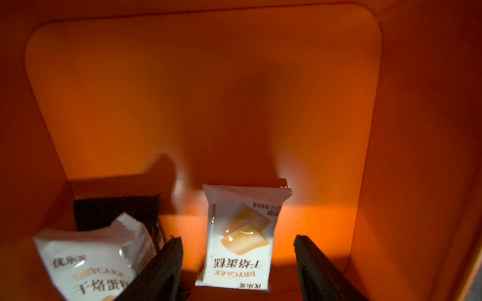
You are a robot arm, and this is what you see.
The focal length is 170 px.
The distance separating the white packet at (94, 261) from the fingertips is 7.2 centimetres.
